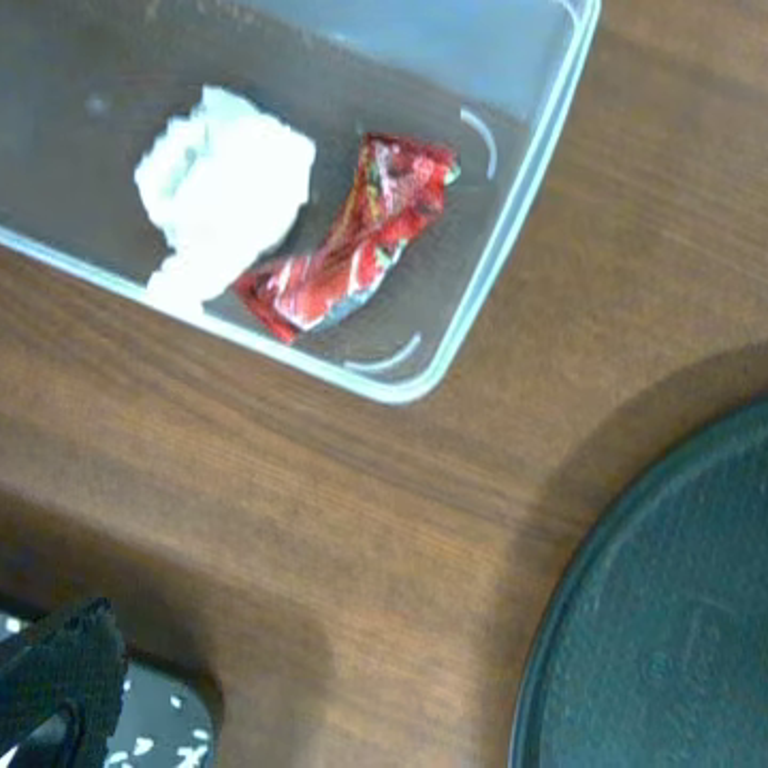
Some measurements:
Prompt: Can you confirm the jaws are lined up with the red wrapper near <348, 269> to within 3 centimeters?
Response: no

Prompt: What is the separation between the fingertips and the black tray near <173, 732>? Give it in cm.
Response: Around 25.3 centimeters, I'd say.

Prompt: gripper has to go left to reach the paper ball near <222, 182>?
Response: yes

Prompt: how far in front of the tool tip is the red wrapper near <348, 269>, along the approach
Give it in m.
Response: The red wrapper near <348, 269> is 0.217 meters ahead.

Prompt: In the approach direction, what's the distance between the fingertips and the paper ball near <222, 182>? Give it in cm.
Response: 24.5 centimeters.

